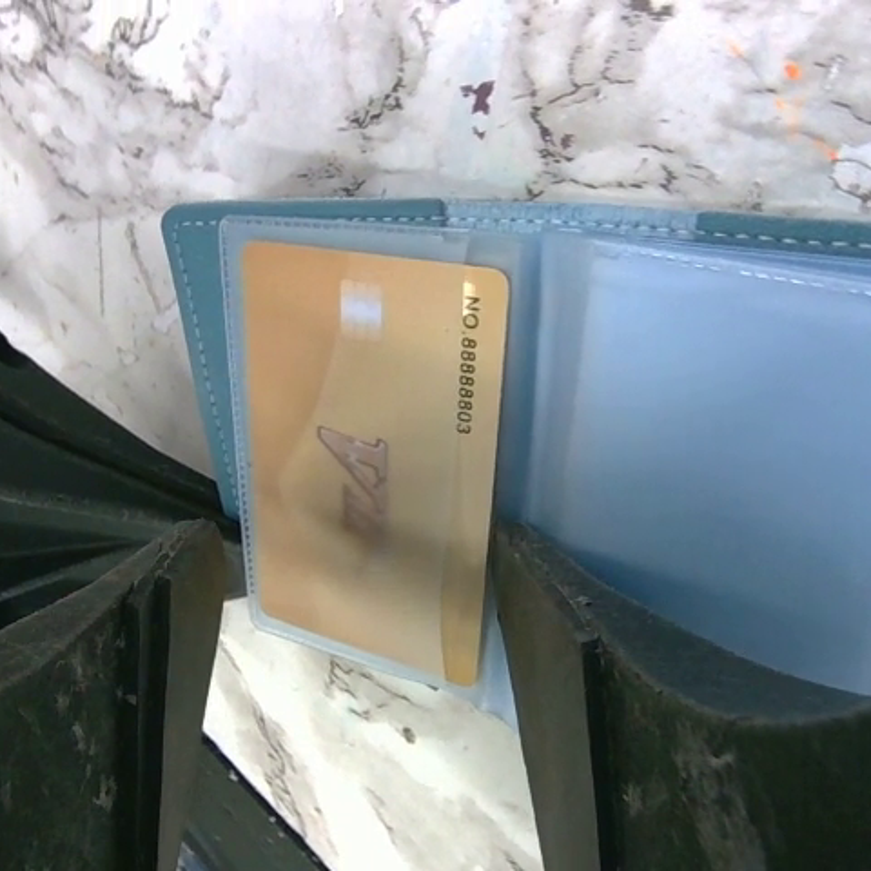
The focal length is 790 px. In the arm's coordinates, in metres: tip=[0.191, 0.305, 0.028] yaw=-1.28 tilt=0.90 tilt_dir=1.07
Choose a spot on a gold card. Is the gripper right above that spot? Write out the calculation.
Gold card: at (372, 331)
Where the gripper would land: (381, 530)
Error right in the image ≈ 0.001 m
Error up in the image ≈ 0.039 m
Image right, in the arm's axes = (cos(yaw), sin(yaw)) = (cos(-1.28), sin(-1.28)) = (0.287, -0.958)
Image up, in the arm's axes = (-sin(yaw), cos(yaw)) = (0.958, 0.287)
Move = error right * image right + error up * image up = 0.001 * (0.287, -0.958) + 0.039 * (0.958, 0.287) = (0.038, 0.010) m
New position = tip + move = (0.191, 0.305) + (0.038, 0.010) = (0.229, 0.315) m
Length of the move = sqrt(0.038^2 + 0.010^2) = 0.039 m
Lined up (within 0.02 m)? 0.039 >= 0.02, so no
